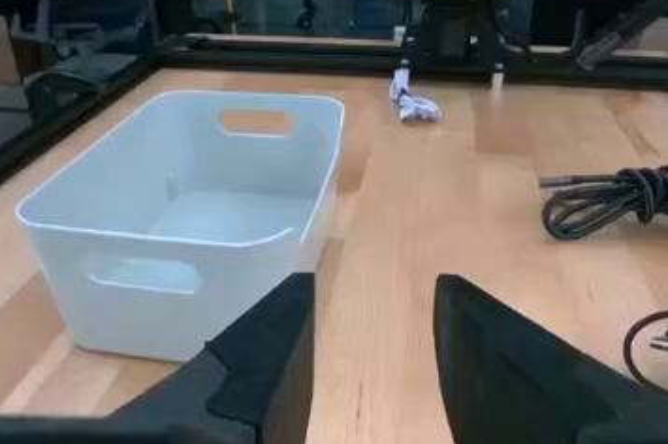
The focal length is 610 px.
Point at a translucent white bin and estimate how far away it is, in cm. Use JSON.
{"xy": [192, 219], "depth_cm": 45.8}
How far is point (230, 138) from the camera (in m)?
0.464
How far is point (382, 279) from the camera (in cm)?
39.5
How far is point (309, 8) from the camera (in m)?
3.067
